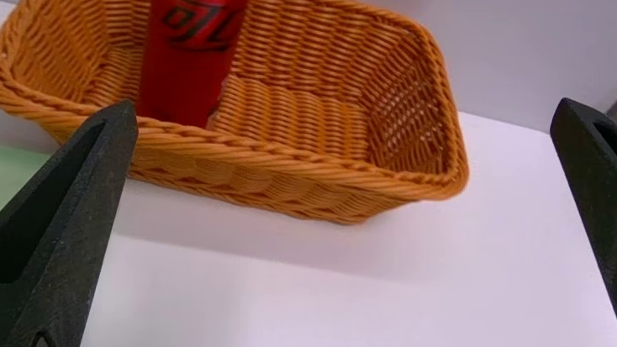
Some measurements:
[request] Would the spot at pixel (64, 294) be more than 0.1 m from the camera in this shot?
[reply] no
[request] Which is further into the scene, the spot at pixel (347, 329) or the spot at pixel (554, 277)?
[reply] the spot at pixel (554, 277)
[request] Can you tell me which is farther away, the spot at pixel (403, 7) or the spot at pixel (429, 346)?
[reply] the spot at pixel (403, 7)
